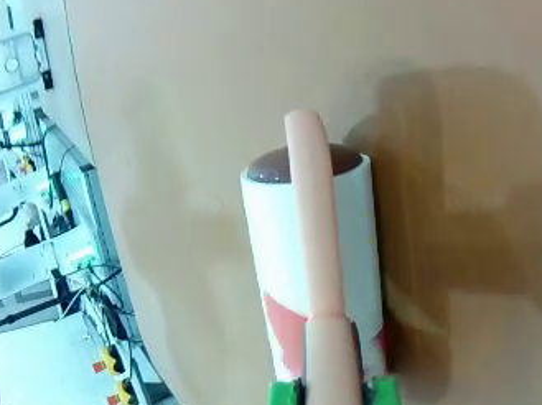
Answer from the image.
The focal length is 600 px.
What's nearer the camera in this picture, the point at column 440, row 391 or the point at column 104, row 68?
The point at column 440, row 391

Farther one, the drum at column 275, row 241 or the point at column 327, row 84?
The point at column 327, row 84

What's the spatial distance between the point at column 440, row 391 and the drum at column 275, row 241?
96 millimeters

What's the z-distance of the point at column 30, row 399 from the camera?
4096 millimeters

Give the depth of the point at column 4, row 96 relative to the camera.
1890 millimeters

How far does the point at column 514, row 204 lie from the point of view of this shot?
165 millimeters

